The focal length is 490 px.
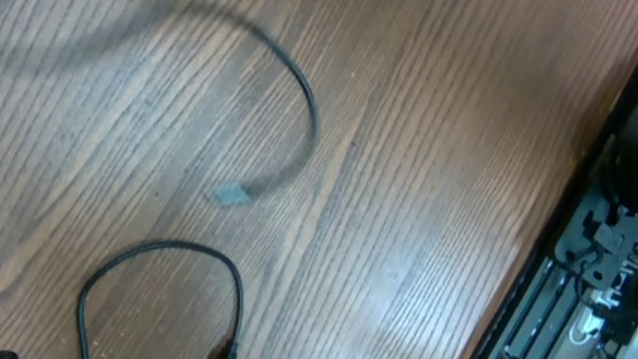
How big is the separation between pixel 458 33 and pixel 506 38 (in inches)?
1.87

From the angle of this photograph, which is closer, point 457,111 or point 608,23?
point 457,111

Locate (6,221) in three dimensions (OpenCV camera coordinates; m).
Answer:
(-0.220, 0.029, 0.321)

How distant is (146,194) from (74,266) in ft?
0.241

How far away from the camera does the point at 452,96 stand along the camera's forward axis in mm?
434

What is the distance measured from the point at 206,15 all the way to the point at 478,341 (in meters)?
0.358

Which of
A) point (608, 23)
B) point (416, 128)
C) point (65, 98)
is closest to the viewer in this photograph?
point (65, 98)

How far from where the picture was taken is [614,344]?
1.628 m

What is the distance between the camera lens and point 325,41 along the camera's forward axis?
39.7 centimetres

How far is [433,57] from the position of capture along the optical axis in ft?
1.404

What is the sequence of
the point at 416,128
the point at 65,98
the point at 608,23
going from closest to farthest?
1. the point at 65,98
2. the point at 416,128
3. the point at 608,23

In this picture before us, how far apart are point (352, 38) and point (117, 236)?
0.240 m

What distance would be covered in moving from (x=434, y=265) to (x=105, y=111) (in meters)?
0.294

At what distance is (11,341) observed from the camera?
320 millimetres

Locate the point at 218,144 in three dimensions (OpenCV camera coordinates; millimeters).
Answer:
(-77, -26, 369)

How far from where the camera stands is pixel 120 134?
0.346 m

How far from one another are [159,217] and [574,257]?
0.353 metres

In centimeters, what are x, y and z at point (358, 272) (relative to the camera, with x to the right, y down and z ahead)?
(3.1, 7.7, 40.6)

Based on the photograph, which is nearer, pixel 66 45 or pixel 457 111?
pixel 66 45

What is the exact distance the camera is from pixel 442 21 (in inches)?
16.95

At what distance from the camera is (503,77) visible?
1.476ft

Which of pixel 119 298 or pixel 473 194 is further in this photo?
pixel 473 194

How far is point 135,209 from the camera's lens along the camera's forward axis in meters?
0.349
